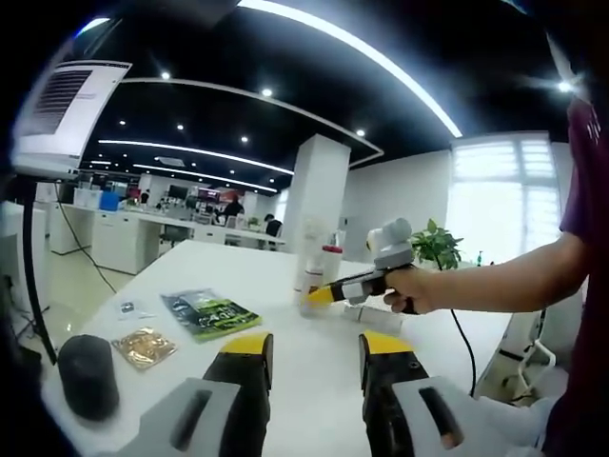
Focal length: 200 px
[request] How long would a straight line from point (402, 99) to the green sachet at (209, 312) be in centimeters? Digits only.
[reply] 272.6
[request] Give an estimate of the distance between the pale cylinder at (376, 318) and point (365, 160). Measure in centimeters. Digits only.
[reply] 374.6
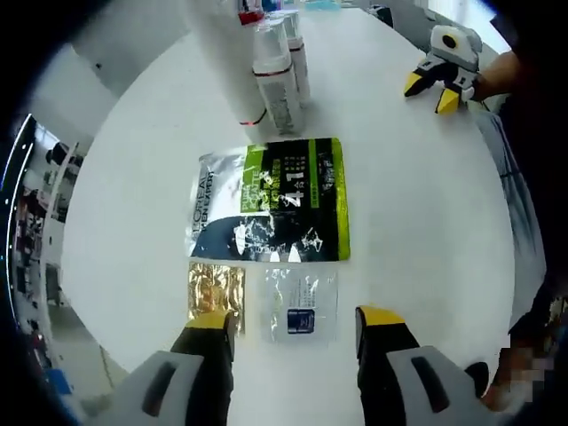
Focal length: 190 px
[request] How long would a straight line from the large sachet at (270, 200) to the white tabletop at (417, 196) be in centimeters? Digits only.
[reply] 13.9
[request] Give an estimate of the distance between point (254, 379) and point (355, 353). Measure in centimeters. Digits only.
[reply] 9.4
